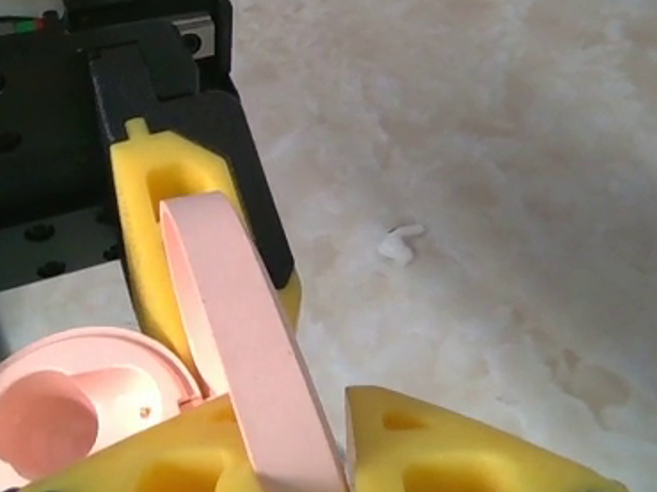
Lining up with the raised lid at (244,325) — what's the left/right and up/down move for the gripper, in cm? No need to be exact.
1 cm left, then 2 cm up
How much distance separates the camera from the raised lid, in cm? No need to be exact.
Roughly 8 cm
